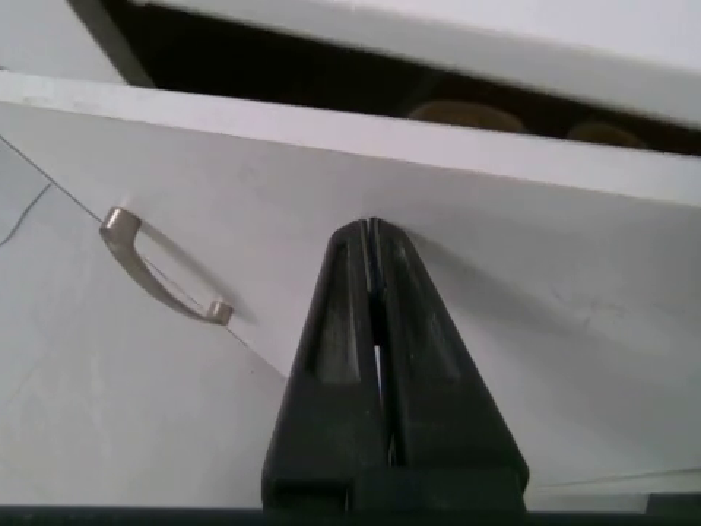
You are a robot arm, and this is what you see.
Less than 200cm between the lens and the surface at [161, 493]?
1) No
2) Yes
2
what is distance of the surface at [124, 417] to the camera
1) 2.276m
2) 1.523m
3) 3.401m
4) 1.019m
4
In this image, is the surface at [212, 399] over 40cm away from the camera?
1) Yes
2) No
1
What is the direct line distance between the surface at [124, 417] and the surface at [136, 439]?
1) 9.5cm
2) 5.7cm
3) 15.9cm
2
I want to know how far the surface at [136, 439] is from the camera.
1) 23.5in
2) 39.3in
2
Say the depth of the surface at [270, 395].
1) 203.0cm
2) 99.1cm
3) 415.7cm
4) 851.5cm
2
